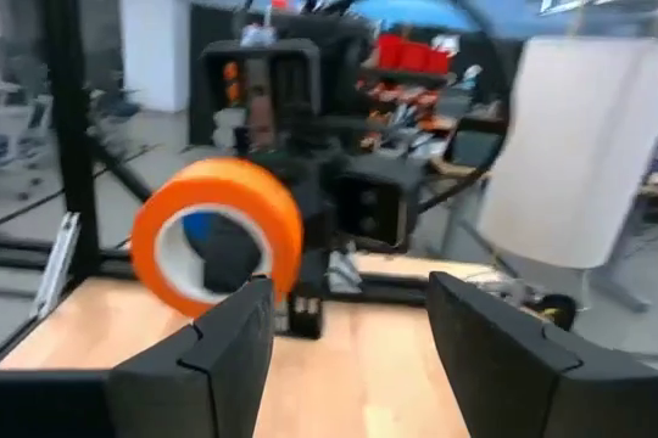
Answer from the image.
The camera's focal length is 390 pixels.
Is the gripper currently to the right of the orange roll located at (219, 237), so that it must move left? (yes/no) Yes
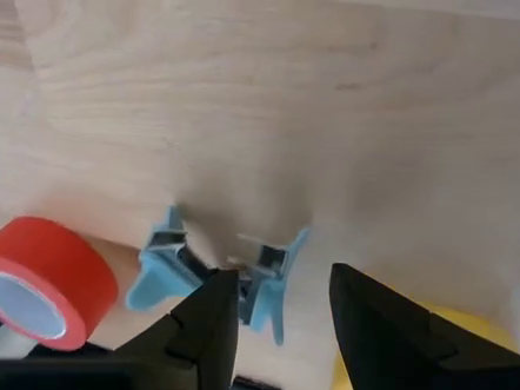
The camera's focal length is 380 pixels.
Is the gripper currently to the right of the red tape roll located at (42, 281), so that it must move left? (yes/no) Yes
